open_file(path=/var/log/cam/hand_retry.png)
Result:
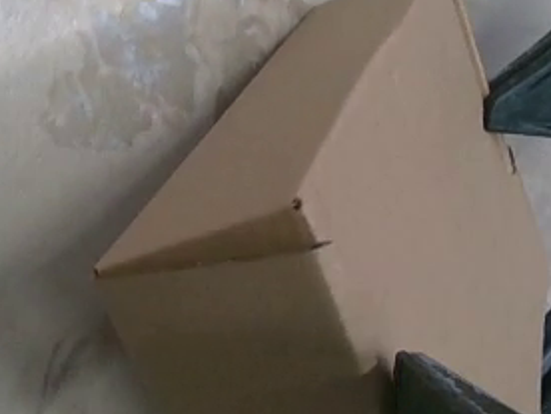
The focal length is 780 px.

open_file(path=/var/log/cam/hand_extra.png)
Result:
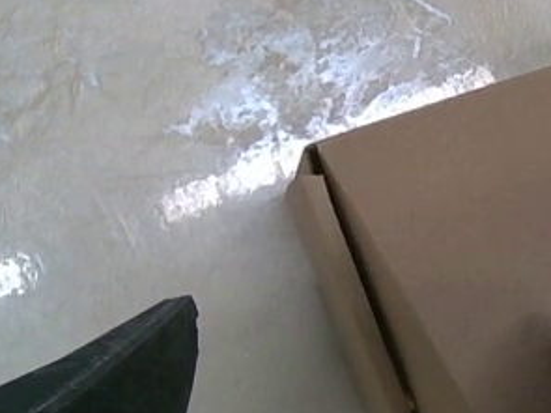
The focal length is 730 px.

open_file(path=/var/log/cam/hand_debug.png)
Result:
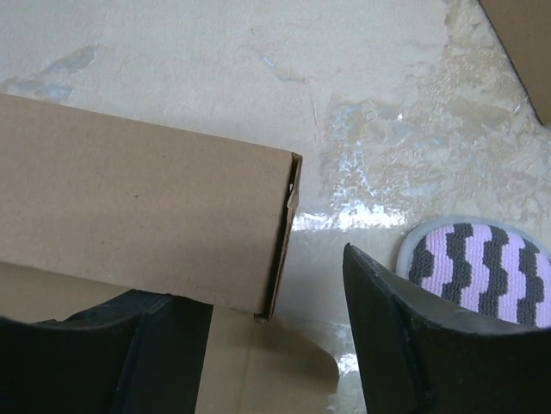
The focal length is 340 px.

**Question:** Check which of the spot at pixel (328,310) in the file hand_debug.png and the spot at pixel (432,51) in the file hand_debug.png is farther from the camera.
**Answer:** the spot at pixel (432,51) in the file hand_debug.png

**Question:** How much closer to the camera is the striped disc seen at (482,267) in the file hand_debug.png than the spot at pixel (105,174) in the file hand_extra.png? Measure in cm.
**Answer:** 6.4 centimeters

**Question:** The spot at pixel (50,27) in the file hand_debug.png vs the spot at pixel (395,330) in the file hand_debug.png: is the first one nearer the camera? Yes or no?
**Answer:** no

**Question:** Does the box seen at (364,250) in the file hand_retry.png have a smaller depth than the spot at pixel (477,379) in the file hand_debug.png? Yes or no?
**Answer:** no

